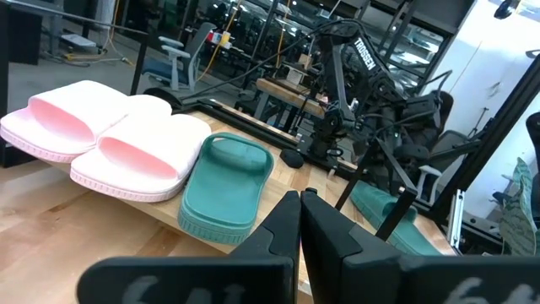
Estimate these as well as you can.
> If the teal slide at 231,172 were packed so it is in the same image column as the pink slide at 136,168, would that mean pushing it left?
yes
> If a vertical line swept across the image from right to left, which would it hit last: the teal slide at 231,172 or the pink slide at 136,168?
the pink slide
